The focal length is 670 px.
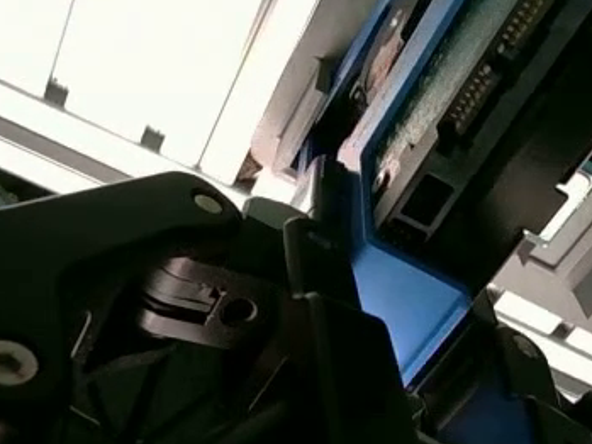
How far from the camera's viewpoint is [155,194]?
0.351ft

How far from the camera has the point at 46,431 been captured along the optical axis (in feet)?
0.214

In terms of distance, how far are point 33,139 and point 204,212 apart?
198 mm

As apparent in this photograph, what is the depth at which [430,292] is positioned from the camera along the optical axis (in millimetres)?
122

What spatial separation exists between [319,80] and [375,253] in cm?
13.9

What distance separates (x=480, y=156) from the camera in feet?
0.344

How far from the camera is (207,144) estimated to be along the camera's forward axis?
27.5 cm

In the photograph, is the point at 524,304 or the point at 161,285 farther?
the point at 524,304

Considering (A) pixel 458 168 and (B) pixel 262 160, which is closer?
(A) pixel 458 168

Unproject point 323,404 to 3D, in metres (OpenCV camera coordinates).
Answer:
(0.003, 0.021, 0.077)

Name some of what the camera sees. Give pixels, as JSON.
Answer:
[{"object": "disk", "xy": [467, 65]}]

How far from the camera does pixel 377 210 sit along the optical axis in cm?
11.7

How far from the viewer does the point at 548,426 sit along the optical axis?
0.095 m

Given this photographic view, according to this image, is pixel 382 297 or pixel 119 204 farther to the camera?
pixel 382 297

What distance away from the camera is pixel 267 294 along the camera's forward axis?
0.367ft

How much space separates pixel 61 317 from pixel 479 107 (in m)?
0.068

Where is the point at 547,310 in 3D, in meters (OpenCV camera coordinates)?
(0.114, 0.040, 0.297)
